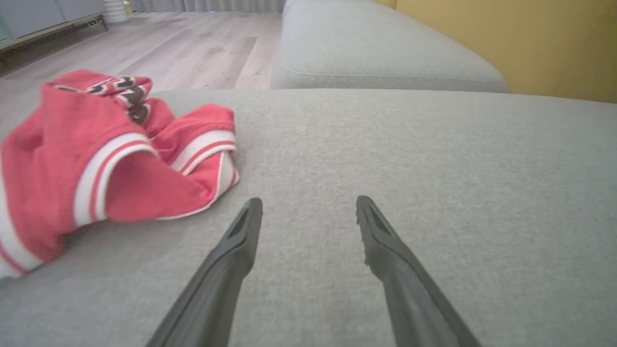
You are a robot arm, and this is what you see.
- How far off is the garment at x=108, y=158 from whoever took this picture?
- ~13.1cm.
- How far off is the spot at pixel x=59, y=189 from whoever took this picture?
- ~12.6cm.
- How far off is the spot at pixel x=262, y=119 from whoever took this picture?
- ~26.9cm.
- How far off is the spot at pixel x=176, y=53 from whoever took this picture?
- ~170.7cm.
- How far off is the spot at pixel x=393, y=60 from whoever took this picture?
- ~53.8cm.
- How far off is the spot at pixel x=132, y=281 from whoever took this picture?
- ~13.4cm.
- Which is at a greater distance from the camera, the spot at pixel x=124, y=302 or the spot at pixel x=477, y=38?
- The spot at pixel x=477, y=38.
